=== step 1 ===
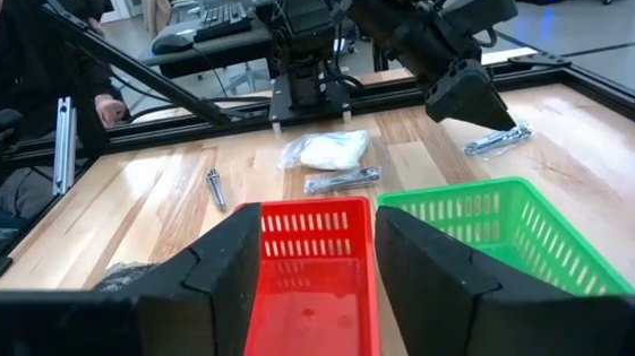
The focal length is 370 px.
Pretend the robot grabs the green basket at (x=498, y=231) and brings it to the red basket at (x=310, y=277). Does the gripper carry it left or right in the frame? left
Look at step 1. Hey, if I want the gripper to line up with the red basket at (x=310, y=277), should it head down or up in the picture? down
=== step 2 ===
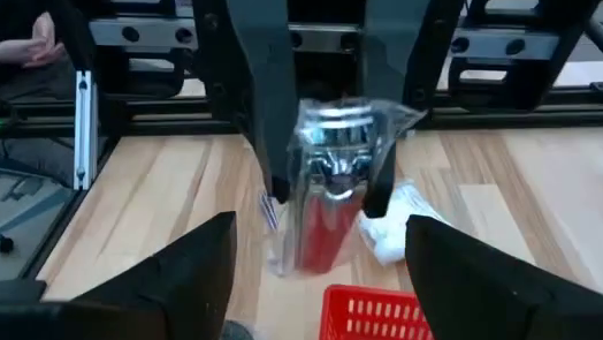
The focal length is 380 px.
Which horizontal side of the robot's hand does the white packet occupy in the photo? right
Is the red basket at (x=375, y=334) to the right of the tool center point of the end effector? yes
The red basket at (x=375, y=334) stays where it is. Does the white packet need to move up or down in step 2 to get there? down
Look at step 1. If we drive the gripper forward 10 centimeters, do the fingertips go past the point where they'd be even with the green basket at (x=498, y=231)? no
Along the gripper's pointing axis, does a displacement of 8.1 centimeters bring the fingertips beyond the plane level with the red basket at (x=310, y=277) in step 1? no
